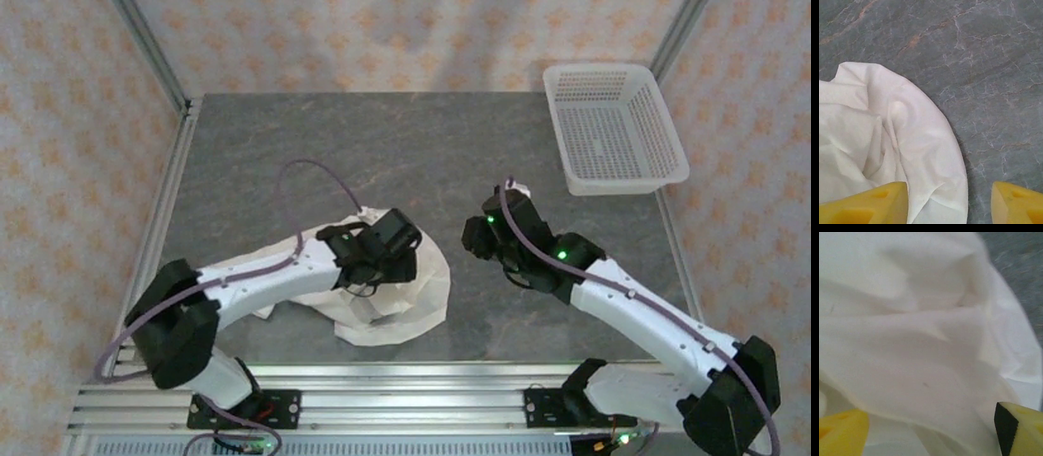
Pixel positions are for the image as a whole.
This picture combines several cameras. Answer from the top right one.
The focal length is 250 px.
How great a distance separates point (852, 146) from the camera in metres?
0.27

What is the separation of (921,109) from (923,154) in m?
0.05

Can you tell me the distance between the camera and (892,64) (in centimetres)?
33.6

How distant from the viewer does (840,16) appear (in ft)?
1.32

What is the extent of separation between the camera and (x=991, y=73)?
0.27 meters

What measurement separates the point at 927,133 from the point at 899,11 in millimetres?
185

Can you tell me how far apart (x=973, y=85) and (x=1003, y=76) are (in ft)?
0.11

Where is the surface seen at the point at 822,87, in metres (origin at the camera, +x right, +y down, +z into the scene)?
(-0.144, -0.032, 0.342)

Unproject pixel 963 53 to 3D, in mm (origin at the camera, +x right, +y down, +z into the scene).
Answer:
(39, -70, 294)

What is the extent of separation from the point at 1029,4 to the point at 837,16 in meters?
0.29

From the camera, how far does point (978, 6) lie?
29.8 centimetres

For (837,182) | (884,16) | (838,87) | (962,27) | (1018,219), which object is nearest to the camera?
(1018,219)

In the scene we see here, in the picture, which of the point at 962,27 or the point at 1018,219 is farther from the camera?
the point at 962,27

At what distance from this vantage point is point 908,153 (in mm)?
281

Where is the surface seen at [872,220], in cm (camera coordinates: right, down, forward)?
(-1.5, 2.8, 6.8)

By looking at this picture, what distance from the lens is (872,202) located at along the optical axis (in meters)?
0.08

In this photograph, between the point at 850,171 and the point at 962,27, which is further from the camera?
the point at 962,27

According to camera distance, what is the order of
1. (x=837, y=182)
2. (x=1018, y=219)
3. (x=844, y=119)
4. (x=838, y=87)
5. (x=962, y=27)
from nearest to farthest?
(x=1018, y=219), (x=837, y=182), (x=844, y=119), (x=962, y=27), (x=838, y=87)

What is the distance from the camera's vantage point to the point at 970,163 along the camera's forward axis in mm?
265

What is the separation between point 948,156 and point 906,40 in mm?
167

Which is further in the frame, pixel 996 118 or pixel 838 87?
pixel 838 87

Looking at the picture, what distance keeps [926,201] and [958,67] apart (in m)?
0.15

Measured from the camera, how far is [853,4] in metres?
0.39
